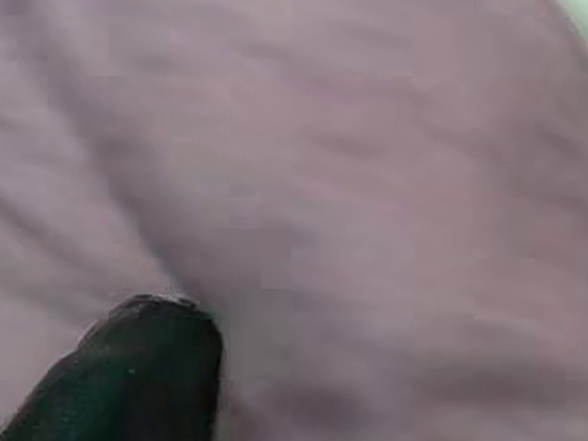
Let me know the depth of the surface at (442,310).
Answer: It's 3.3 inches away.
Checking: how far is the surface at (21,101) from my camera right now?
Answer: It's roughly 4.1 inches from the lens.
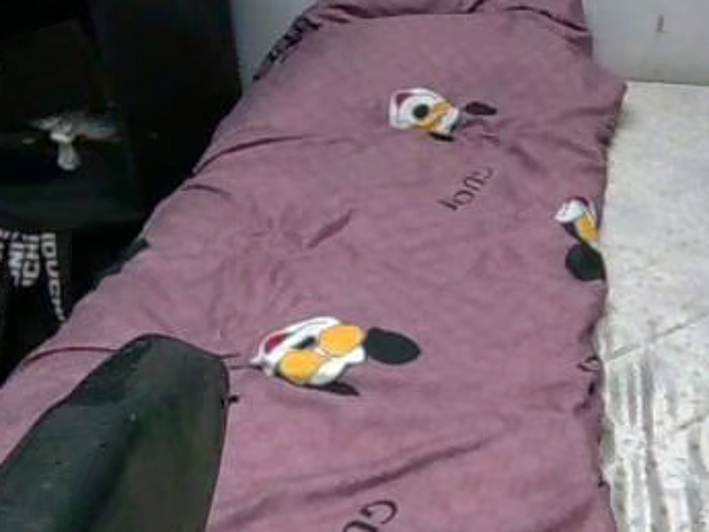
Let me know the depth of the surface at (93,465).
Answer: It's 2.8 inches away.
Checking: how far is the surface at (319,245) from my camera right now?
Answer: It's roughly 34.1 inches from the lens.
